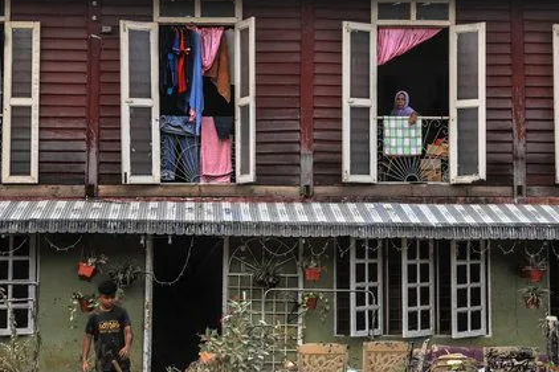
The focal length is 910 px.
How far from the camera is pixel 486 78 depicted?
40.1 feet

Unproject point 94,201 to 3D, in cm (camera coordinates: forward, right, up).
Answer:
(1167, -235, -20)

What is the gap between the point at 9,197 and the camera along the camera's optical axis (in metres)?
11.7

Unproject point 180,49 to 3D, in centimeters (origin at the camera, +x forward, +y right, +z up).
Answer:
(1214, -130, 180)

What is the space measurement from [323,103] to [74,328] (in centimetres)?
434

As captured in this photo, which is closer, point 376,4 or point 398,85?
point 376,4

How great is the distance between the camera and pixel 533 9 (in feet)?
40.5

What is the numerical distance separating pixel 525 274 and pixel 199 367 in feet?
16.9

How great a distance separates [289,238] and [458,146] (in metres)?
2.57

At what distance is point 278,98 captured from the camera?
12090 mm

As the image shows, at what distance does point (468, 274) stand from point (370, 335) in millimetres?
1575

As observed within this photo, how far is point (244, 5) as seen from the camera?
12.2 metres

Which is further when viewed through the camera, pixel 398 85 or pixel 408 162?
pixel 398 85

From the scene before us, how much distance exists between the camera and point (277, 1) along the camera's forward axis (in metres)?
12.2

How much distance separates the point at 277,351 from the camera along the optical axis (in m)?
11.8

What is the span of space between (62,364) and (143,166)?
8.93ft

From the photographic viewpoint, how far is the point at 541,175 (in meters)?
12.2

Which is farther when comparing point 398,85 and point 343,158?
point 398,85

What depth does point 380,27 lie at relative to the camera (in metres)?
12.3

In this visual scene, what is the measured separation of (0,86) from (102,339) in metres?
3.94

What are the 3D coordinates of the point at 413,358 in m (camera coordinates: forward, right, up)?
(10.49, 1.55, -1.99)
